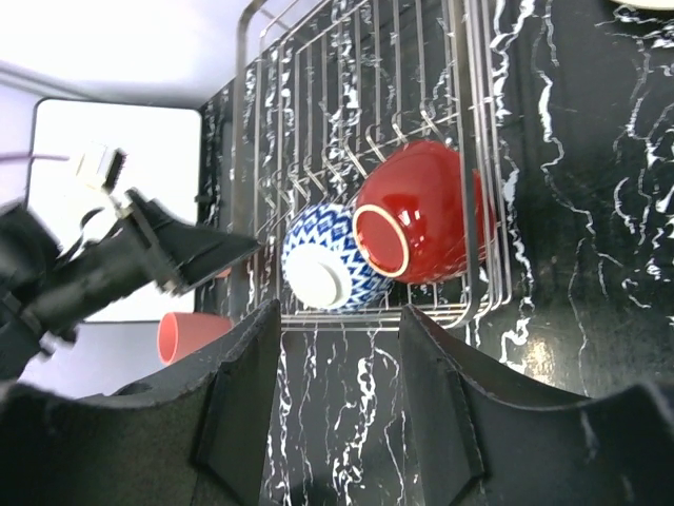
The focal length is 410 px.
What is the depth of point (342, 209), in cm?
38.7
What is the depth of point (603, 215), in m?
0.302
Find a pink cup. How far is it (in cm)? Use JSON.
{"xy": [190, 332], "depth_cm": 61.4}
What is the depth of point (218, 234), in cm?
38.1
